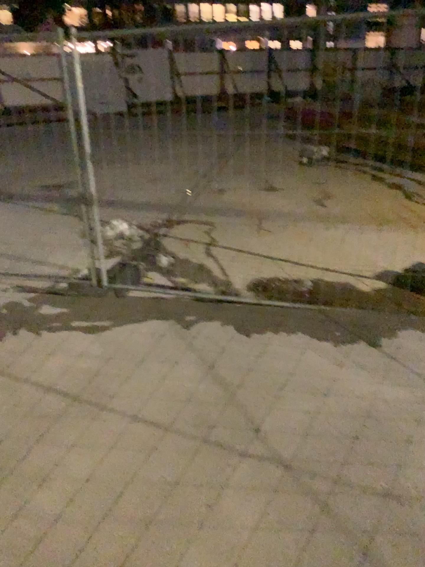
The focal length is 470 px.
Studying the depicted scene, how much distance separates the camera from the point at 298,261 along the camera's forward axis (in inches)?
175

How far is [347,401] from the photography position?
2.28 metres

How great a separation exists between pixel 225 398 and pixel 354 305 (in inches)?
63.2

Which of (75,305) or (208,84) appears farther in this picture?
(75,305)

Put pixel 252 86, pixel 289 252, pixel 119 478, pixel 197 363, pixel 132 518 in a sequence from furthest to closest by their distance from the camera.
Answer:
1. pixel 289 252
2. pixel 252 86
3. pixel 197 363
4. pixel 119 478
5. pixel 132 518

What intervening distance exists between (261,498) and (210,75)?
239 centimetres

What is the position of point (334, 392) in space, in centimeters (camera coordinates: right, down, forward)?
(61, 57, 236)

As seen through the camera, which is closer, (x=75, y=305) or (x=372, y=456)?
(x=372, y=456)

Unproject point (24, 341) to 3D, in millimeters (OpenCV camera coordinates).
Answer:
(-1248, 425, 3137)

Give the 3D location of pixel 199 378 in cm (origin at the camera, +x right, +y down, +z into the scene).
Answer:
(-7, 55, 254)

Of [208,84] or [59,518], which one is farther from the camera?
[208,84]

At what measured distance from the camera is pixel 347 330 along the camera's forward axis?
9.64ft

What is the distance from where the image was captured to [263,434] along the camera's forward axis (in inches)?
82.8

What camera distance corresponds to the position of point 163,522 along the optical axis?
1697 mm

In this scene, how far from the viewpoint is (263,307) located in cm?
333

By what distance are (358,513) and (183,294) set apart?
2.29 m

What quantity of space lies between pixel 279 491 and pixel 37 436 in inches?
45.0

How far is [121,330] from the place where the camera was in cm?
316

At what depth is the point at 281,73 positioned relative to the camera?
2777mm

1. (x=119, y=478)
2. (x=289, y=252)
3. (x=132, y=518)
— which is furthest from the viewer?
(x=289, y=252)

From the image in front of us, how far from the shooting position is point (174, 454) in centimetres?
202

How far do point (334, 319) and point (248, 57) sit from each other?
67.3 inches

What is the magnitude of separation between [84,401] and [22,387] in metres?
0.42
